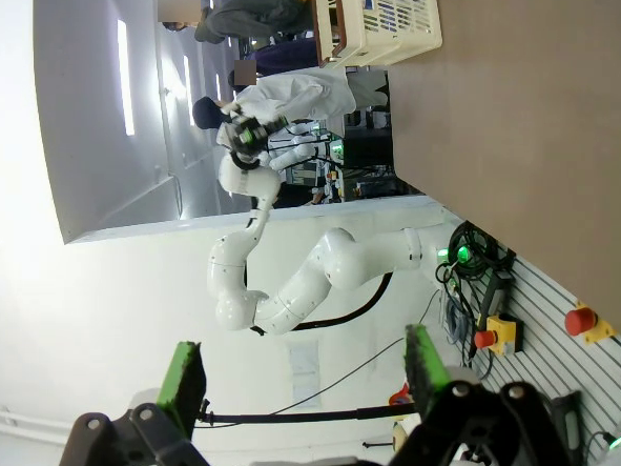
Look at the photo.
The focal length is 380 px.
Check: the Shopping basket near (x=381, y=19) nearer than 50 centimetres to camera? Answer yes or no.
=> no
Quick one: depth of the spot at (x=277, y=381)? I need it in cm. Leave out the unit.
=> 222.1
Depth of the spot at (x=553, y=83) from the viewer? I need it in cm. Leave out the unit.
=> 37.3
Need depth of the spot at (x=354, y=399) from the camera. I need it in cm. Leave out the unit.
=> 227.8
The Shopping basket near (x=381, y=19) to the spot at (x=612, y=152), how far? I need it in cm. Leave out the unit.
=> 49.1
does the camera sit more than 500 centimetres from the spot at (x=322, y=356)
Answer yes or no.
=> no
